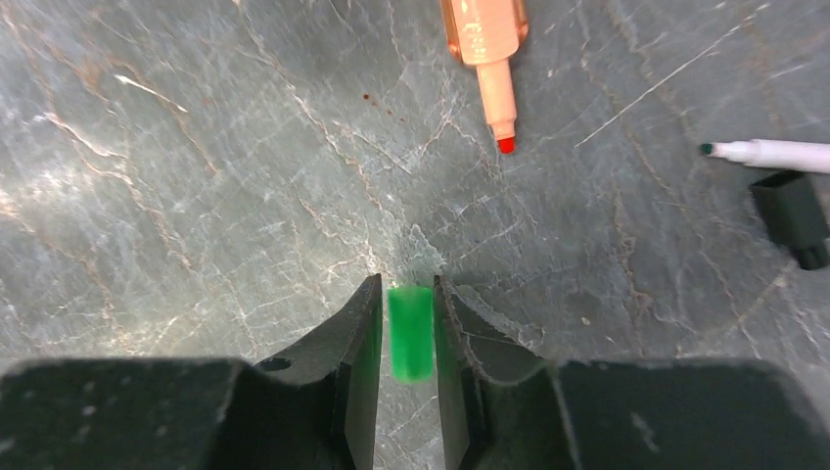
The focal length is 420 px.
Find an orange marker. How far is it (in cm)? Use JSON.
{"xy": [485, 23], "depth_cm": 13.7}
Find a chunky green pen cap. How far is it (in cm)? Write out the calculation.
Position in the image: (407, 301)
Opposite edges: (408, 286), (413, 381)
Apparent span = sqrt((413 - 408)**2 + (381 - 286)**2) = 95 px
True span ~ 3.7 cm
Distance = focal length * true span / apparent span = 420 * 3.7 / 95 = 16.4 cm
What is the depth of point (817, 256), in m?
0.14
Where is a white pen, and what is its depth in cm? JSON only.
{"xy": [770, 154], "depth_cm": 13.7}
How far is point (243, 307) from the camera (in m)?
0.19
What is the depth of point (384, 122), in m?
0.16
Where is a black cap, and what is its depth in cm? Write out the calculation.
Position in the image: (788, 205)
Opposite edges: (774, 173), (816, 268)
Apparent span = sqrt((816 - 774)**2 + (268 - 173)**2) = 104 px
True span ~ 3.5 cm
Distance = focal length * true span / apparent span = 420 * 3.5 / 104 = 14.1 cm
